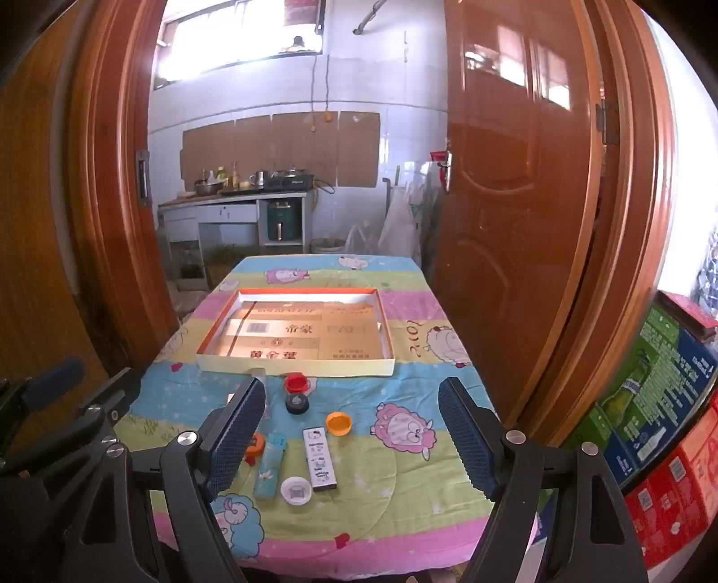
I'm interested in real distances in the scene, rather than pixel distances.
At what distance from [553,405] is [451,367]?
0.383m

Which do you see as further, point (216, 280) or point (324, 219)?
point (324, 219)

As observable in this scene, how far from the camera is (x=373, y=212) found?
7.318ft

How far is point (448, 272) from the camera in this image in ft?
3.790

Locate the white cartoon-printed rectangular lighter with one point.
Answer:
(320, 457)

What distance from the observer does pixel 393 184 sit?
214.3 cm

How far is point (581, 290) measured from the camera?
0.453 meters

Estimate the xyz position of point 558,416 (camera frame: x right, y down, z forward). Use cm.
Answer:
(49.2, 26.5, 49.7)

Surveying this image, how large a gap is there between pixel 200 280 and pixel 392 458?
2217 millimetres

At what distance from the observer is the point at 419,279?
714 mm

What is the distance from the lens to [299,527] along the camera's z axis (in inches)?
7.81

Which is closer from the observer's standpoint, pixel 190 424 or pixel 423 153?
pixel 190 424

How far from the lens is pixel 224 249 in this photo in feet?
6.971

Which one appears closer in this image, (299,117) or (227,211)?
(227,211)

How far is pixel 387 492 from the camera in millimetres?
238

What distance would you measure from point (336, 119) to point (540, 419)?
92.51 inches

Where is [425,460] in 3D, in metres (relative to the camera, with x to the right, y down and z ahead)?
(0.080, 0.173, 0.272)

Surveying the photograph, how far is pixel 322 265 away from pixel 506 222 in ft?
1.798
